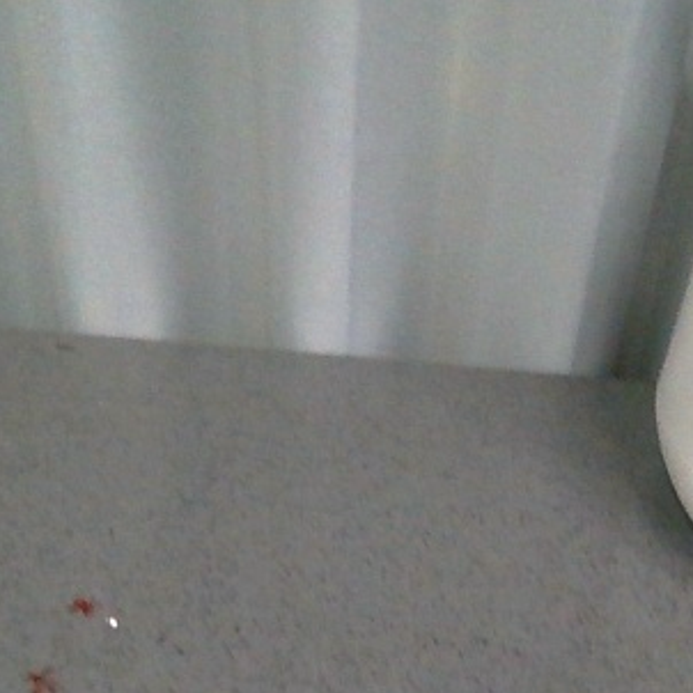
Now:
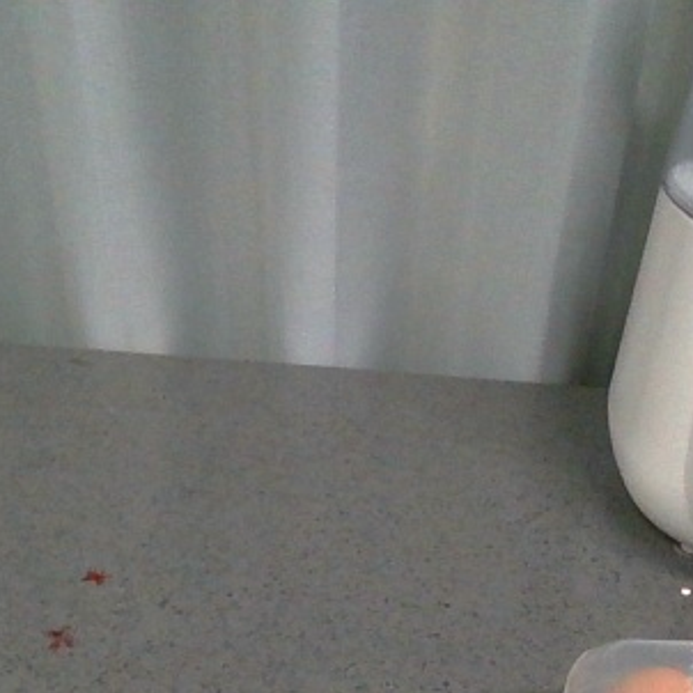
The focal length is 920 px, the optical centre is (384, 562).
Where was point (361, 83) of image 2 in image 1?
[381, 41]
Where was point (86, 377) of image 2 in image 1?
[74, 366]
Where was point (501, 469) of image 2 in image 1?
[535, 476]
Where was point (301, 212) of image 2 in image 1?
[312, 185]
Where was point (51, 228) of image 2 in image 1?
[35, 201]
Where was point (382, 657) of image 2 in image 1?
out of view
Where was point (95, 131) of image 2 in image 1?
[83, 93]
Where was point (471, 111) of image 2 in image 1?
[504, 73]
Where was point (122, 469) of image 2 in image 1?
[114, 474]
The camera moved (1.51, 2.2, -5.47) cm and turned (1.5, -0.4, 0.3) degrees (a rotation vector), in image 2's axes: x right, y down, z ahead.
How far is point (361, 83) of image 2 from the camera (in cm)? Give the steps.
Match in image 1: (381, 41)
Lens distortion: small
With the camera's turn undone = (381, 41) rotated by (-1.5, 0.4, -0.3) degrees = (385, 72)
Shift in x = 385 - 361 = 24 px
Pixels from centre = 385 - 384 = 1 px
Depth = (focal length * move right - pixels from centre * move ahead) / shift = (920 * 1.51 - 1 * (-5.47)) / 24 = (1389.2 - (-5.47)) / 24 = 1394.67 / 24 = 58.1 cm
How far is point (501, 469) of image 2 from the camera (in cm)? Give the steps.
Match in image 1: (535, 476)
Lens distortion: small
With the camera's turn undone = (535, 476) rotated by (-1.5, 0.4, -0.3) degrees = (541, 499)
Shift in x = 541 - 501 = 40 px
Pixels from centre = 541 - 384 = 157 px
Depth = (focal length * move right - pixels from centre * move ahead) / shift = (920 * 1.51 - 157 * (-5.47)) / 40 = (1389.2 - (-858.79)) / 40 = 2247.99 / 40 = 56.2 cm
